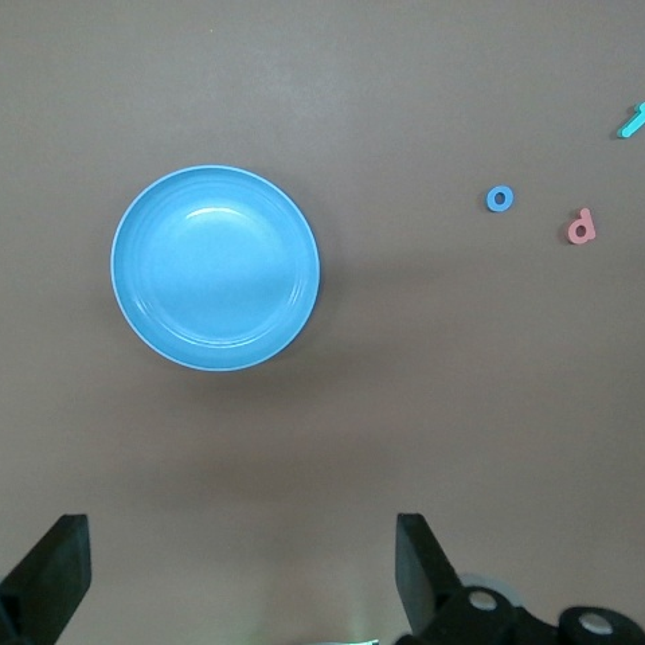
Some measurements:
side-to-side offset of the blue plate at (217, 265) from fingertips
Answer in a sentence. Answer: Laterally, the blue plate at (217, 265) lies away from the gripper tips by 1.9 in left.
how far ahead of the gripper tips is the blue plate at (217, 265) along its axis
Answer in a sentence. Answer: Along the tool axis, the blue plate at (217, 265) sits beyond the tool tip by 14.1 in.
Before grasping, in my camera's picture, do I need to go up or down to point straight at the blue plate at (217, 265)? Answer in a sentence. Answer: For pointing at the blue plate at (217, 265), the required shift in the wrist image is up.
